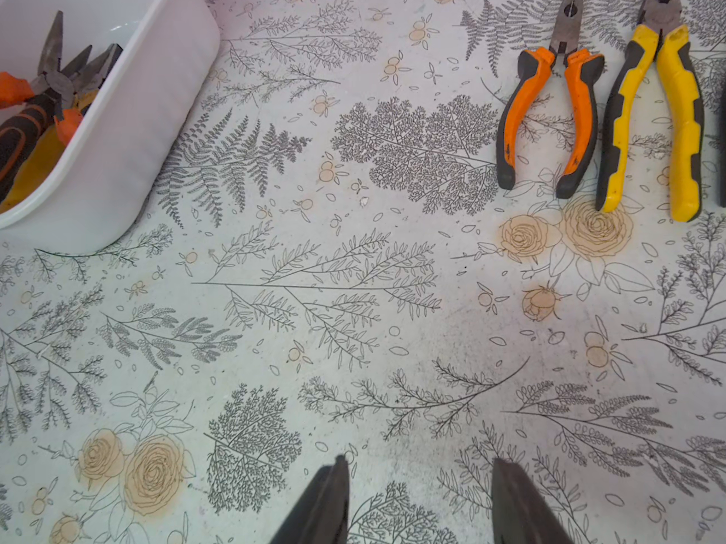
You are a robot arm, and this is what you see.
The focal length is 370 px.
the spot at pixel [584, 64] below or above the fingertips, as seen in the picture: Above.
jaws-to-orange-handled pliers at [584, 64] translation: Right 10.4 cm, up 9.4 cm, forward 20.4 cm.
